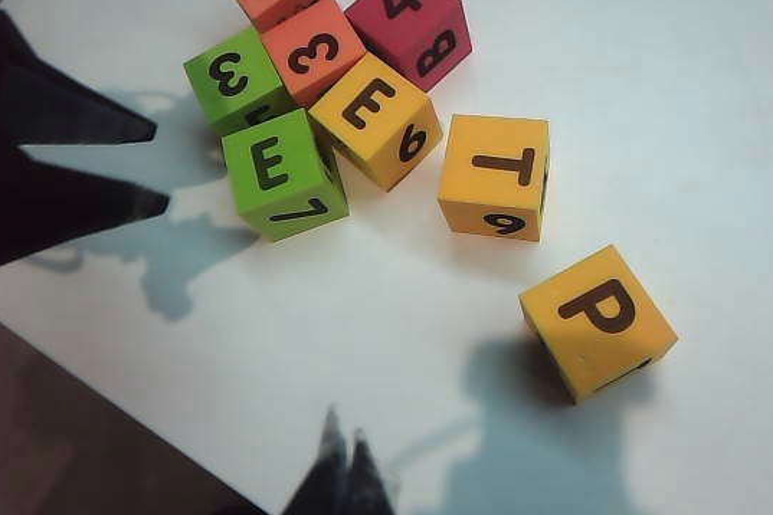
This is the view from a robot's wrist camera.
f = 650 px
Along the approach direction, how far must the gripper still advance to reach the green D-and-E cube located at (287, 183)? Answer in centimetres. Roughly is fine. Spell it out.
Twenty-four centimetres.
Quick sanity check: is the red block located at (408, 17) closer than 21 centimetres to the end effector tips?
No.
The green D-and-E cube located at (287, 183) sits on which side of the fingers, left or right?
Left.
